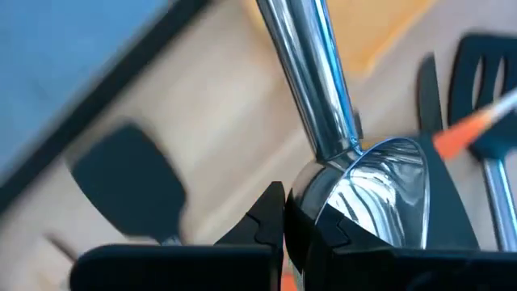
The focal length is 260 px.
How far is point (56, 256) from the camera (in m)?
0.254
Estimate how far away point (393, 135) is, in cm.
24.3
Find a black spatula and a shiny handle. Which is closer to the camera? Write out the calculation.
Black spatula: at (128, 186), depth ~ 24.1 cm
Shiny handle: at (307, 73), depth ~ 7.9 cm
Comparison: 7.9 < 24.1
Answer: shiny handle
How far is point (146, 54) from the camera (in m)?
0.247
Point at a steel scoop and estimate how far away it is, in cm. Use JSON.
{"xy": [371, 194], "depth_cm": 10.1}
